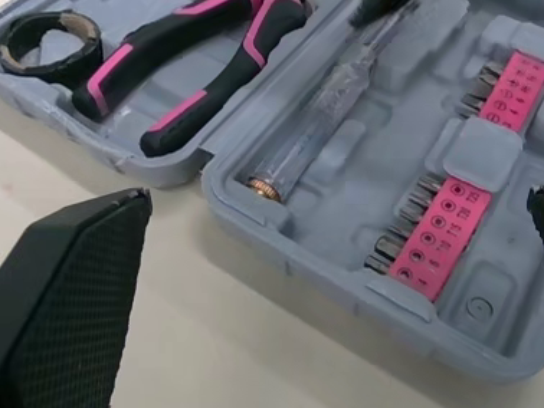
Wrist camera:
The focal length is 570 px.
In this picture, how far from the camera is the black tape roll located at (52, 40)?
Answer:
~24.9 cm
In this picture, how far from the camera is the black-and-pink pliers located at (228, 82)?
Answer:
~22.4 cm
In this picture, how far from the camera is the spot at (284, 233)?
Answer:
~19.1 cm
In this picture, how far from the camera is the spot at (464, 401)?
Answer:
~16.9 cm
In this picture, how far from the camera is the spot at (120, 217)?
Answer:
~8.9 cm
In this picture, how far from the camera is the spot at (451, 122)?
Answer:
~21.6 cm
